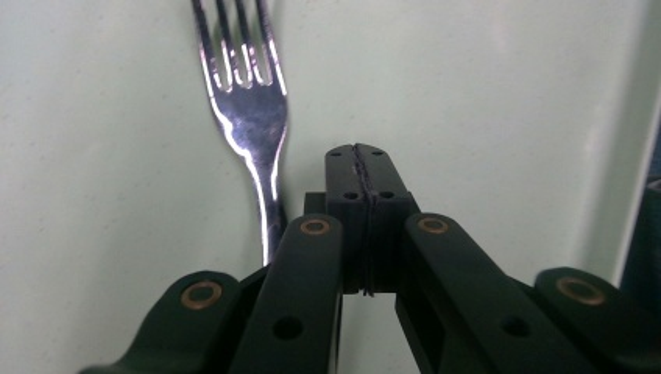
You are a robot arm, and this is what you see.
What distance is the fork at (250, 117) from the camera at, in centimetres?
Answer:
11.0 centimetres
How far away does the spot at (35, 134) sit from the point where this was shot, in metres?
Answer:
0.099 metres
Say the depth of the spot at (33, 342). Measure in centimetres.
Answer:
9.8 centimetres
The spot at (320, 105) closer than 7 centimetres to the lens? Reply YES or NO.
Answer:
NO
